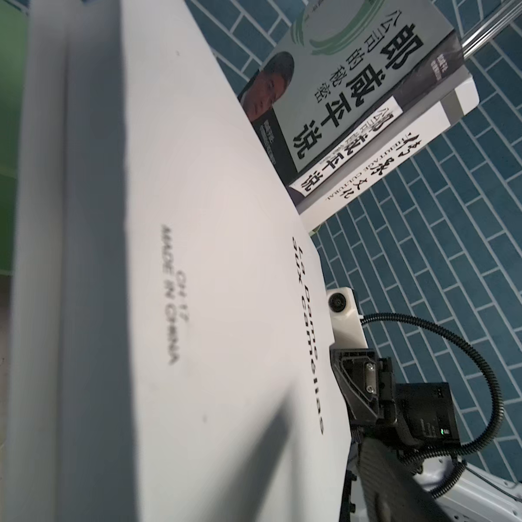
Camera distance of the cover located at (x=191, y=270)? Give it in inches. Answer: 2.3 inches
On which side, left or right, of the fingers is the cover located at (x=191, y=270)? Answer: left
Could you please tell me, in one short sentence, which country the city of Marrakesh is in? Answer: Marrakesh is in Morocco.
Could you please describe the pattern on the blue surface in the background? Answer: Staggered brick pattern with pale lines
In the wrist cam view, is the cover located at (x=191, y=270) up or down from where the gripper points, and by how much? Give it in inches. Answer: 2.5 inches up
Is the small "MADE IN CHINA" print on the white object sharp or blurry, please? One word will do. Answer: Blurry
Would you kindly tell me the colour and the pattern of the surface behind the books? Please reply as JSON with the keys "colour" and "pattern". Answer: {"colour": "blue", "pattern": "brick"}
